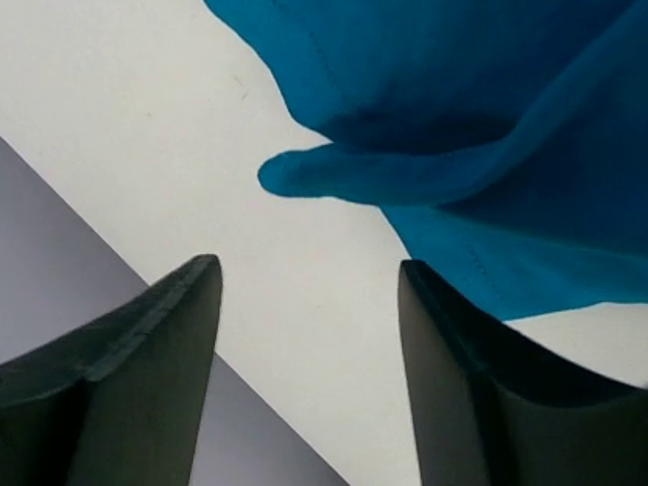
How far left or right of the fingertips is the cloth located at (550, 27) (metres)? Answer: 0.048m to the right
Approach-axis distance from fingertips to the cloth located at (550, 27), please. I need it in metres. Answer: 0.018m
